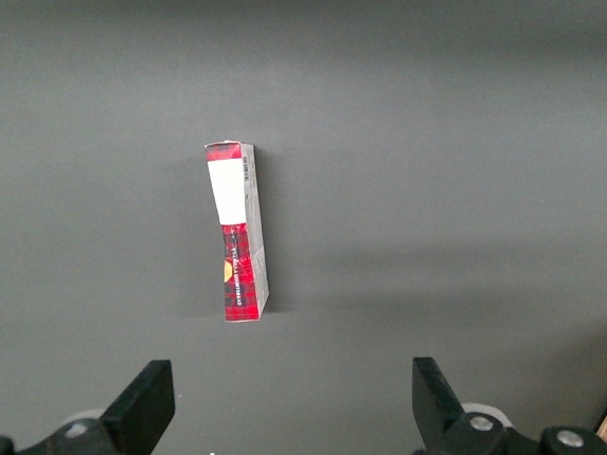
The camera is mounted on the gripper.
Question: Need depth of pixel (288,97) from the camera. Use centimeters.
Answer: 51.2 cm

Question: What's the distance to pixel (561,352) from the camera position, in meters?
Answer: 0.562 m

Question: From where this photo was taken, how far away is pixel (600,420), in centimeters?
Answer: 58.9 cm

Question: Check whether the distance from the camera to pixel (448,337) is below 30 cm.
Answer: No

